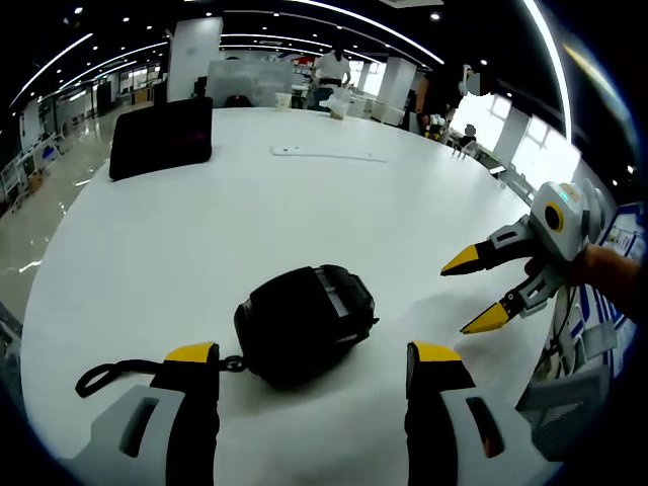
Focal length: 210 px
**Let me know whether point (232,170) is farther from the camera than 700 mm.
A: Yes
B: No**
B

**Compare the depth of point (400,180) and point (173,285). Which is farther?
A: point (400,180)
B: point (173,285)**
A

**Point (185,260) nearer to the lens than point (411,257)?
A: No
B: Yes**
B

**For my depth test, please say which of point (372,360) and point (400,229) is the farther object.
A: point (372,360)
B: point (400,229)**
B

